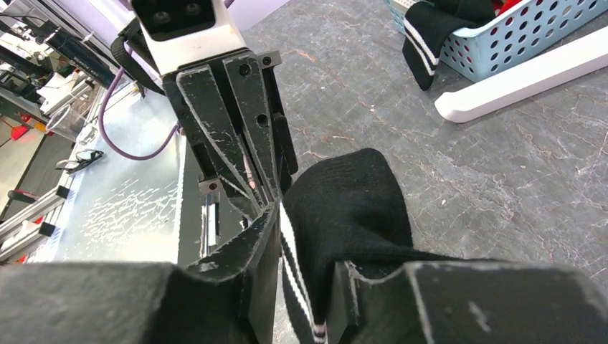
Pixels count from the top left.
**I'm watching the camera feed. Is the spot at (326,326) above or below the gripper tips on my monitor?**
below

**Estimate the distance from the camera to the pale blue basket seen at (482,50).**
299 mm

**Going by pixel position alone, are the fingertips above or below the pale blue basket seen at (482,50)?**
below

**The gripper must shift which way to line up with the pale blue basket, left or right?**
right

